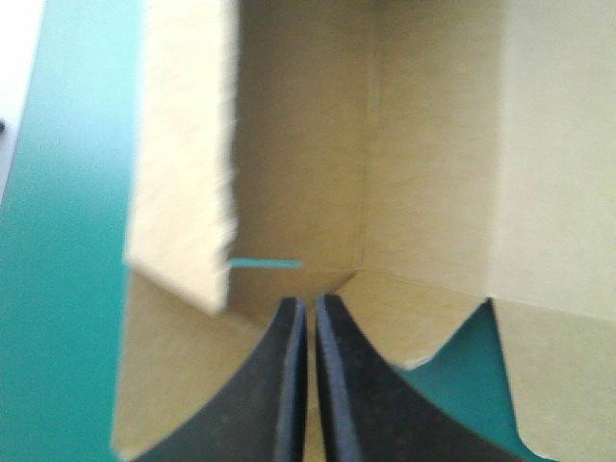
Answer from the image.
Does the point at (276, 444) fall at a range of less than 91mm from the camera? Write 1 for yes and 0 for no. 1
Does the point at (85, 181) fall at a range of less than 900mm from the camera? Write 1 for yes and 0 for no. 1
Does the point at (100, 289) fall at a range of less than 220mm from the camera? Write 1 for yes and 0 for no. 0
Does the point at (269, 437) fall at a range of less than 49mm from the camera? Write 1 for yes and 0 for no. 0
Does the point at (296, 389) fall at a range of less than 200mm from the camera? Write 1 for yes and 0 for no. 1
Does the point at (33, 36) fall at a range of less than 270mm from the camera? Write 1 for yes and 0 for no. 0
